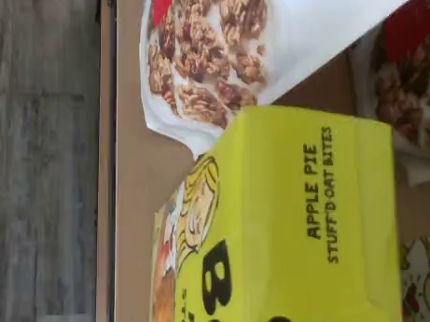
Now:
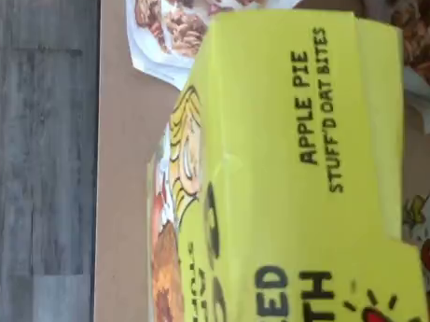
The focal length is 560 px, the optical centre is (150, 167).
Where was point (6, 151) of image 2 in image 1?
[10, 193]
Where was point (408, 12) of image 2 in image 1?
[390, 80]
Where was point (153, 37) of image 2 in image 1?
[166, 103]
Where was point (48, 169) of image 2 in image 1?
[51, 210]
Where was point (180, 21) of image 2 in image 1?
[191, 93]
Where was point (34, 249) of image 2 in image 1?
[38, 289]
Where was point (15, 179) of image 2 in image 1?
[19, 220]
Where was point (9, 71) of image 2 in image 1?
[14, 115]
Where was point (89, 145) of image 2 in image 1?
[91, 186]
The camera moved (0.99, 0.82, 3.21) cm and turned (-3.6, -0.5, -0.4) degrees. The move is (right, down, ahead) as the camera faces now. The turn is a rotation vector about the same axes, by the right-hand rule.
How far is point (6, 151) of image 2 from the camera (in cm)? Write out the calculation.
In image 1: (10, 193)
Lens distortion: small
Corrected for the turn = (10, 193) rotated by (3.6, 0.5, 0.4) degrees = (15, 157)
Shift in x = 15 - 6 = 9 px, too small to triangulate
Depth: about 102.0 cm
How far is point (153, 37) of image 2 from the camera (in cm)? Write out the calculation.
In image 1: (166, 103)
Lens distortion: small
Corrected for the turn = (166, 103) rotated by (3.6, 0.5, 0.4) degrees = (172, 67)
Shift in y = 67 - 37 = 30 px
Pixels from centre = 67 - 167 = -100 px
Depth = (focal length * move down - pixels from centre * move ahead) / shift = (560 * 0.82 - (-100) * 3.21) / 30 = (459.2 - (-321)) / 30 = 780.2 / 30 = 26.0 cm
